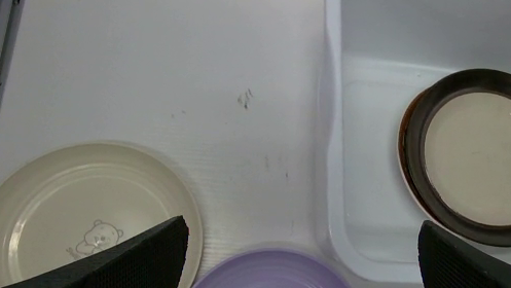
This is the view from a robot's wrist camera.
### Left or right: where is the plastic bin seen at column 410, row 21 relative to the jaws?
Right.

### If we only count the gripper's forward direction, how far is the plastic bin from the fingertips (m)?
0.354m.

